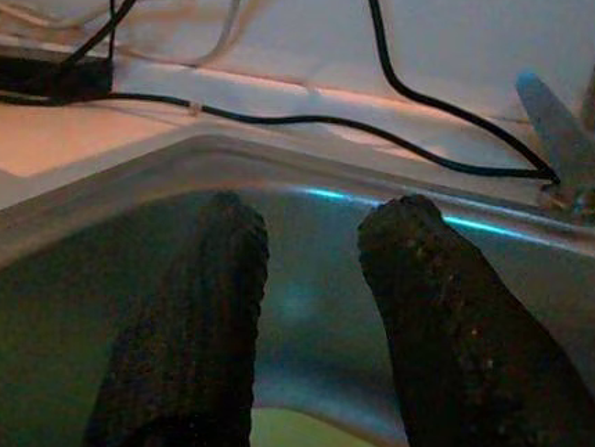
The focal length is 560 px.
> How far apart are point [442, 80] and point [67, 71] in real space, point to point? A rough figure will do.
I get 315 mm.
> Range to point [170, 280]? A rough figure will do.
The camera is 75 mm from point [170, 280].
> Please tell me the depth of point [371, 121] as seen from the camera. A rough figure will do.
The camera is 419 mm from point [371, 121].
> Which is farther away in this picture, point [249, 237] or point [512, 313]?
Point [249, 237] is farther.
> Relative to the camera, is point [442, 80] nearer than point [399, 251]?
No
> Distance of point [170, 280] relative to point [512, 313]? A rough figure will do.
About 44 mm.
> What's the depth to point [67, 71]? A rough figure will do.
Approximately 468 mm.
